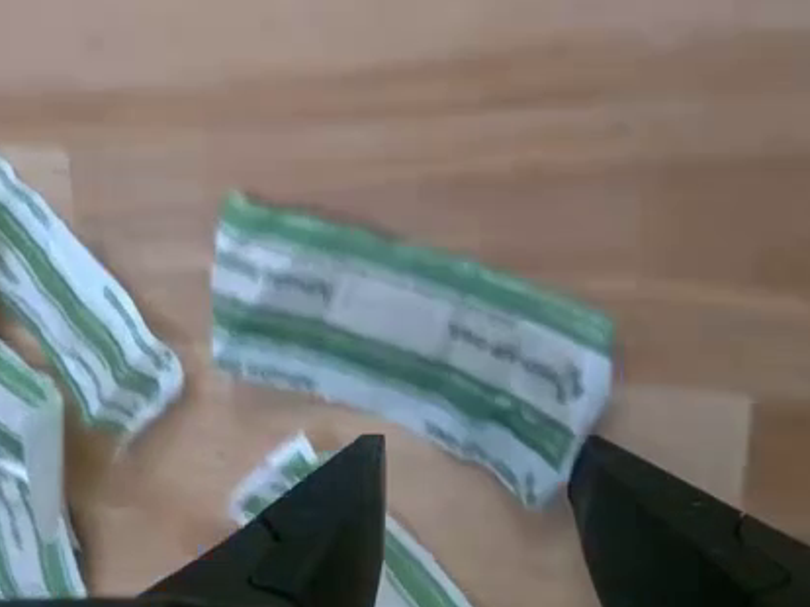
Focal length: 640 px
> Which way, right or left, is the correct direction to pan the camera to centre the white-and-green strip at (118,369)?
Left
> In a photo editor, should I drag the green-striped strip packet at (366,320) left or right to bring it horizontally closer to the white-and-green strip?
Left
